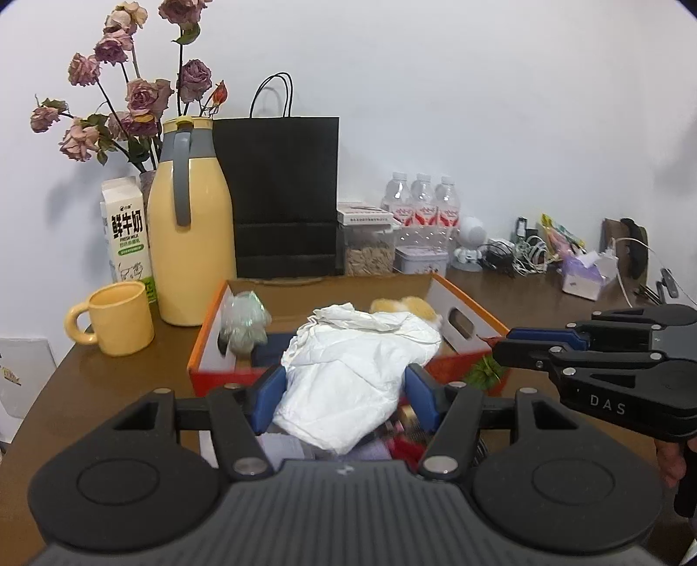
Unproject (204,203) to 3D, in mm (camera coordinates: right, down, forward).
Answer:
(-197, -121, 413)

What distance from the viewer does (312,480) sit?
2.19 inches

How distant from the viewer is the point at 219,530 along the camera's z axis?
0.128 feet

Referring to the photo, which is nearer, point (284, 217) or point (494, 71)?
point (284, 217)

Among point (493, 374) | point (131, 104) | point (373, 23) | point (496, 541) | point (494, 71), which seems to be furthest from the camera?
point (494, 71)

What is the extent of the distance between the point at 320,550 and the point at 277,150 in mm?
595

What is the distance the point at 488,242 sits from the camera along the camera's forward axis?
80.3 centimetres

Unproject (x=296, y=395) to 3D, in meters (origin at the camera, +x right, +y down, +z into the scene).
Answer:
(-0.021, 0.044, 0.130)

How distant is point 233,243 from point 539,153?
2.875 feet

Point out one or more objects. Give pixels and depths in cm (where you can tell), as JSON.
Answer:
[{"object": "yellow jug", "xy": [192, 244], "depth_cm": 41.8}, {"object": "clear crinkled packet", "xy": [244, 320]}, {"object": "crumpled white cloth", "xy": [353, 369], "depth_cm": 14.0}, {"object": "red cardboard box", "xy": [461, 305], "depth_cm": 42.6}]

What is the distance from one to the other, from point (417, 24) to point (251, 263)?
2.266 ft

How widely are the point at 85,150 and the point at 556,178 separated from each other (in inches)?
46.49

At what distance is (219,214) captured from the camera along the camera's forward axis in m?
0.438

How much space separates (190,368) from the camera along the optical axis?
251mm

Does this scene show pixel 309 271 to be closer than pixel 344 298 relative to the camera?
No

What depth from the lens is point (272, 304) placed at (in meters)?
0.480

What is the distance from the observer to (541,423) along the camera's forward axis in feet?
0.262

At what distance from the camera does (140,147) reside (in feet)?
1.513
